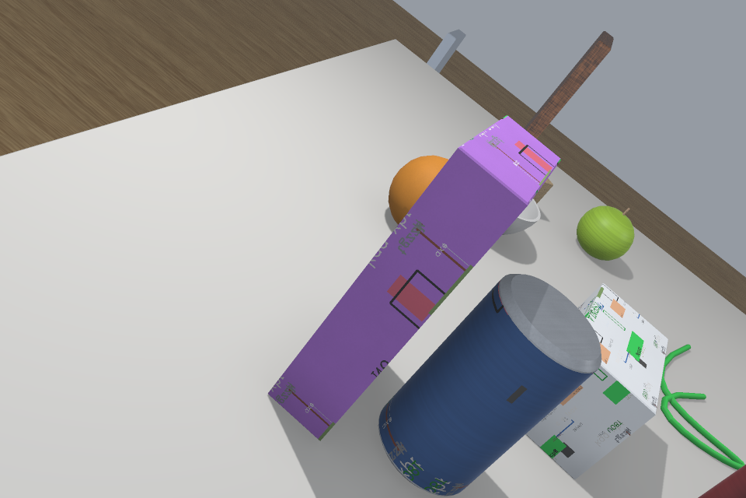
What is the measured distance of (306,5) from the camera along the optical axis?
371.7cm

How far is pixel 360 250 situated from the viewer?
1.799 feet

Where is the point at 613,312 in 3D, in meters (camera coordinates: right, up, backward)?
(0.182, -0.048, -0.532)

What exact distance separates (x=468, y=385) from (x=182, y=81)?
2.180 meters

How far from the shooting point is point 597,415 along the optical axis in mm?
464

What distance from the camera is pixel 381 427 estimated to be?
40.2 cm

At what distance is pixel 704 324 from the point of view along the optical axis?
2.939ft

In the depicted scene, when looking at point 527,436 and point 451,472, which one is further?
point 527,436

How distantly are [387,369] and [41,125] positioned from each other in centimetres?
158.7

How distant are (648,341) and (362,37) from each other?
356.9 centimetres

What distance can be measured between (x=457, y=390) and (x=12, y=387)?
0.207 metres

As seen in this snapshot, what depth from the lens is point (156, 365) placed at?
0.353 meters

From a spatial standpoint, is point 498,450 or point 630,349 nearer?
point 498,450

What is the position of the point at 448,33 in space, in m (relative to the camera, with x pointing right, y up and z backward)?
(0.344, 0.977, -3.191)

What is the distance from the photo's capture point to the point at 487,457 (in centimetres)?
37.6

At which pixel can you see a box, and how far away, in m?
[415, 271], 0.324 m

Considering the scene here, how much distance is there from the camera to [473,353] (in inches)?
14.01

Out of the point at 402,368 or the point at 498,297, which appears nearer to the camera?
the point at 498,297
